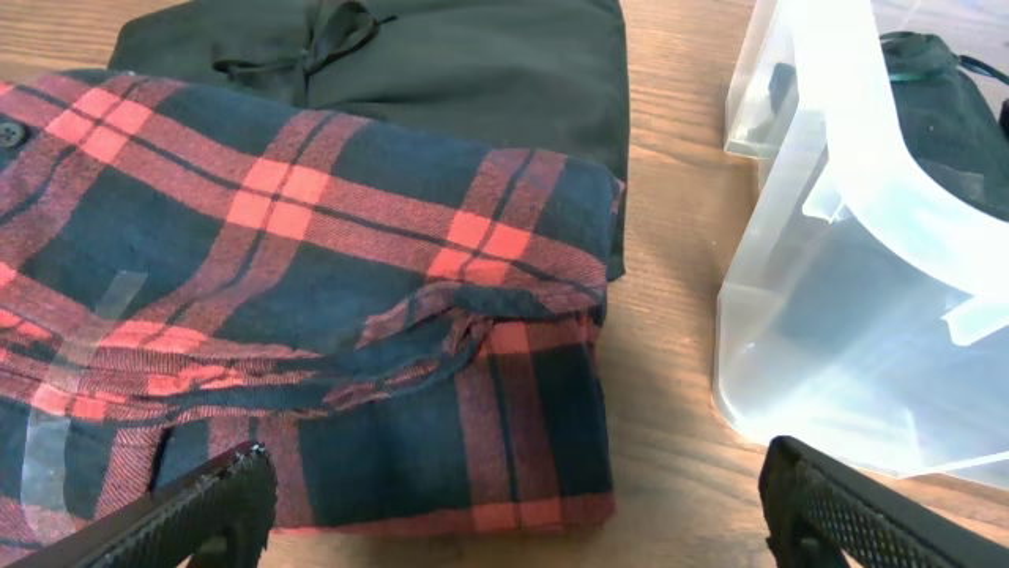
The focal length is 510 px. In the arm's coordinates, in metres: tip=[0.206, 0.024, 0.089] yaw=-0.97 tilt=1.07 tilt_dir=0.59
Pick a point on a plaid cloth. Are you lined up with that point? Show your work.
Plaid cloth: at (355, 324)
Where the gripper would land, going straight down: (494, 543)
Gap right in the image ≈ -0.050 m
Gap up in the image ≈ 0.062 m
Image right, in the arm's axes = (cos(yaw), sin(yaw)) = (cos(-0.97), sin(-0.97)) = (0.565, -0.825)
Image up, in the arm's axes = (-sin(yaw), cos(yaw)) = (0.825, 0.565)
Move = gap right × image right + gap up × image up = -0.050 × (0.565, -0.825) + 0.062 × (0.825, 0.565) = (0.023, 0.076) m
New position = tip + move = (0.206, 0.024) + (0.023, 0.076) = (0.229, 0.100) m
Length of the move = √(0.023² + 0.076²) = 0.079 m
Lined up (within 0.02 m)? 0.079 ≥ 0.02, so no
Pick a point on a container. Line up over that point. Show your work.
Container: at (863, 332)
Where the gripper would land, going straight down: (494, 543)
Gap right in the image ≈ 0.085 m
Gap up in the image ≈ 0.034 m
Image right, in the arm's axes = (cos(yaw), sin(yaw)) = (cos(-0.97), sin(-0.97)) = (0.565, -0.825)
Image up, in the arm's axes = (-sin(yaw), cos(yaw)) = (0.825, 0.565)
Move = gap right × image right + gap up × image up = 0.085 × (0.565, -0.825) + 0.034 × (0.825, 0.565) = (0.076, -0.051) m
New position = tip + move = (0.206, 0.024) + (0.076, -0.051) = (0.282, -0.027) m
Length of the move = √(0.076² + (-0.051)²) = 0.092 m
Lined up already (within 0.02 m)? 0.092 ≥ 0.02, so no
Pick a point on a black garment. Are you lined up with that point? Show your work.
Black garment: at (495, 71)
Where the gripper would land, going straight down: (494, 543)
Gap right in the image ≈ -0.005 m
Gap up in the image ≈ 0.199 m
Image right, in the arm's axes = (cos(yaw), sin(yaw)) = (cos(-0.97), sin(-0.97)) = (0.565, -0.825)
Image up, in the arm's axes = (-sin(yaw), cos(yaw)) = (0.825, 0.565)
Move = gap right × image right + gap up × image up = -0.005 × (0.565, -0.825) + 0.199 × (0.825, 0.565) = (0.161, 0.117) m
New position = tip + move = (0.206, 0.024) + (0.161, 0.117) = (0.367, 0.141) m
Length of the move = √(0.161² + 0.117²) = 0.199 m
Lined up (within 0.02 m)? 0.199 ≥ 0.02, so no
